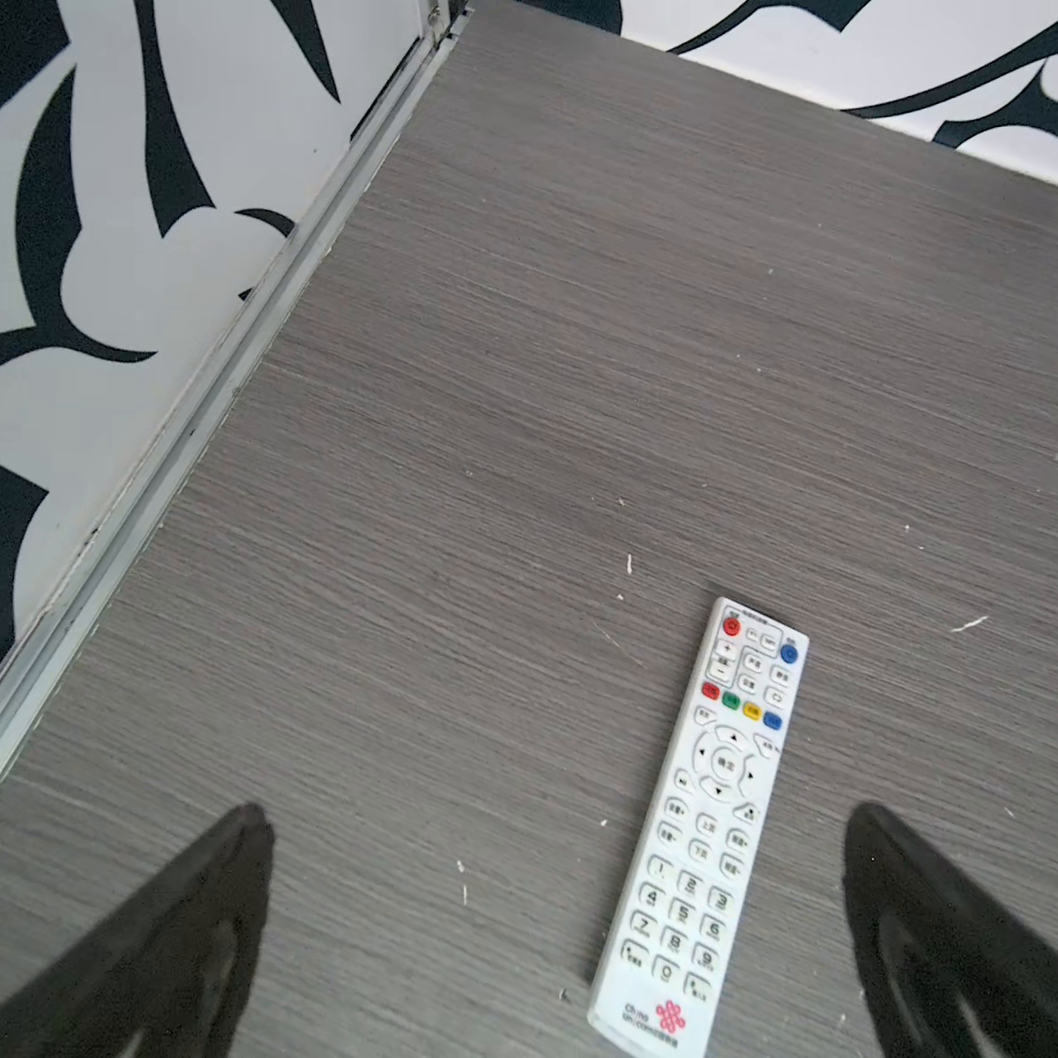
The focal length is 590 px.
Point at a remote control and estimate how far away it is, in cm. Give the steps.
Pixel: (680, 905)
Endpoints: (647, 817), (755, 849)
Size in pixels = sqrt((755 - 647)**2 + (849 - 817)**2) = 113 px
Physical size ~ 4.9 cm
Distance from the camera = focal length * physical size / size in pixels = 590 * 4.9 / 113 = 25.6 cm
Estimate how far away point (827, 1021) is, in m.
0.26
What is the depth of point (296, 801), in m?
0.28
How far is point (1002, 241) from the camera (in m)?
0.41
